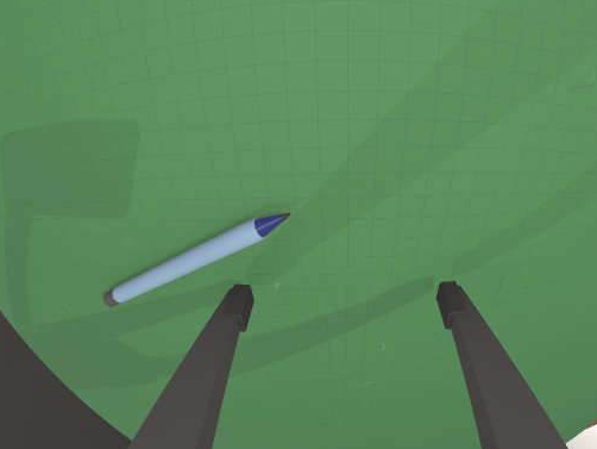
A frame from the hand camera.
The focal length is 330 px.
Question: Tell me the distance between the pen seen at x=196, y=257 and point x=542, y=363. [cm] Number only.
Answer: 21.8

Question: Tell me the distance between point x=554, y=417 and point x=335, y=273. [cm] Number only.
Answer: 35.6

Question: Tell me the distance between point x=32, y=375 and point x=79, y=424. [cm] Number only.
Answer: 18.2

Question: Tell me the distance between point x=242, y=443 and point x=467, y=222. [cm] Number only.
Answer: 28.4

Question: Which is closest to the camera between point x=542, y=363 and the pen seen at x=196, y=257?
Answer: pen seen at x=196, y=257

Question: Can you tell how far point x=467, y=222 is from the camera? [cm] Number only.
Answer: 10.2

